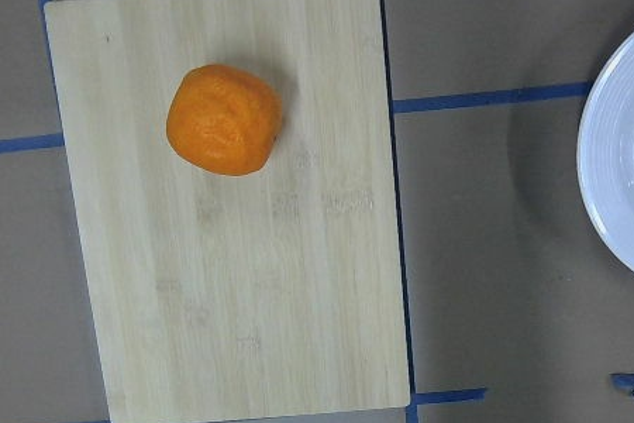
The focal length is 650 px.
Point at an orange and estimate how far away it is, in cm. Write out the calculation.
Position in the image: (223, 124)
Endpoints: (173, 99), (274, 139)
Size in the image = sqrt((274 - 173)^2 + (139 - 99)^2) = 109 px
Physical size: about 6.8 cm
Depth = focal length * physical size / size in the image = 650 * 6.8 / 109 = 40.6 cm
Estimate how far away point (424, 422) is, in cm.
54.0
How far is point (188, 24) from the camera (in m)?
0.47
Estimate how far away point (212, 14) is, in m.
0.47
